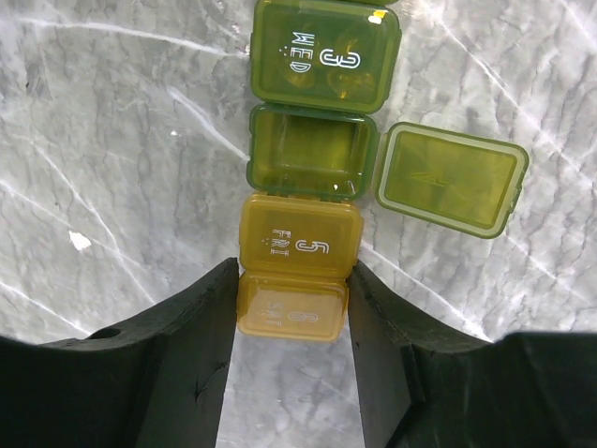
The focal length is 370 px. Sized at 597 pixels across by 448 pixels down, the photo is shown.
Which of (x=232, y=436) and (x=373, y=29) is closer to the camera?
(x=373, y=29)

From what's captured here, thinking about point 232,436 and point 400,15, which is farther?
point 232,436

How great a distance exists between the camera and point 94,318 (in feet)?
0.600

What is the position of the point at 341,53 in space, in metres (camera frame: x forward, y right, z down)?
(0.103, 0.012, -0.048)

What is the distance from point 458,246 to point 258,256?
8.4 cm

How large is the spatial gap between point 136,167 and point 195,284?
6.2 centimetres

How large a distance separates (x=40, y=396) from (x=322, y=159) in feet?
0.320

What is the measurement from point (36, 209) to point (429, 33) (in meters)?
0.171

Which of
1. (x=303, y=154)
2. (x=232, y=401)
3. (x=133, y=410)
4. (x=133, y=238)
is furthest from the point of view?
(x=232, y=401)

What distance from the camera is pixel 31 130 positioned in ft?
0.473

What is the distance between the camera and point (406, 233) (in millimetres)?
152

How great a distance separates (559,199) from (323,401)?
14.8 cm

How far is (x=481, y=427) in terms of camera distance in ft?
0.136

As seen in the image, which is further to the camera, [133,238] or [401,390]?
[133,238]

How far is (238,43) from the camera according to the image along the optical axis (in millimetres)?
126

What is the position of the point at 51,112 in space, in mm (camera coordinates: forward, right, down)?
(141, -94, -43)

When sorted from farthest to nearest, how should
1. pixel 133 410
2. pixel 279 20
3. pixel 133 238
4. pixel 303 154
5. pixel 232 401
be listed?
pixel 232 401, pixel 133 238, pixel 303 154, pixel 279 20, pixel 133 410

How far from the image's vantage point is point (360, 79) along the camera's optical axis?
0.106 metres

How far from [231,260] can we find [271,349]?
0.063 metres

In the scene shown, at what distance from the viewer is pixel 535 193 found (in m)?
0.141

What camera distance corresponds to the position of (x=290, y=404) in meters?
0.199

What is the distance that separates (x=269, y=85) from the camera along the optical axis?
10.8 cm

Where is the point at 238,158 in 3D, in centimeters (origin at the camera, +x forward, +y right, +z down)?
(14.3, -2.3, -2.5)
